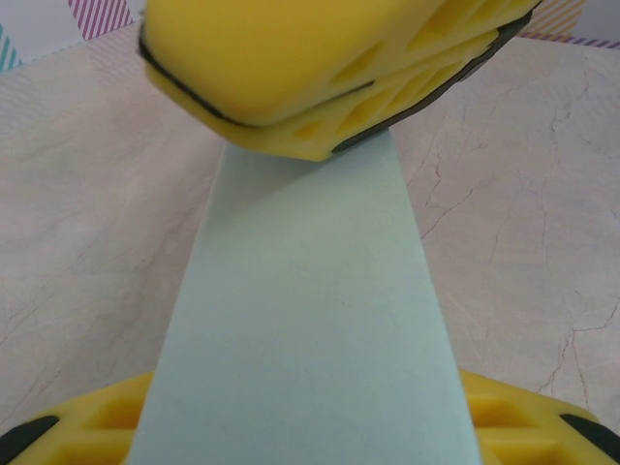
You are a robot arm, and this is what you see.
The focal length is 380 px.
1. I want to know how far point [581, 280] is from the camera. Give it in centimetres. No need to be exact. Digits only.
19
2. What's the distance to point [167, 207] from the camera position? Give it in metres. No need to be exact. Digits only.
0.23
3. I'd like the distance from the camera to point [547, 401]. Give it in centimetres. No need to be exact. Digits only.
7
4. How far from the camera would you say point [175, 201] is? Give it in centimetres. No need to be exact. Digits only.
24
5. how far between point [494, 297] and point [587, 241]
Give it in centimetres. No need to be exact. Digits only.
7
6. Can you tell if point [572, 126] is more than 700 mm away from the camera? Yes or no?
No.
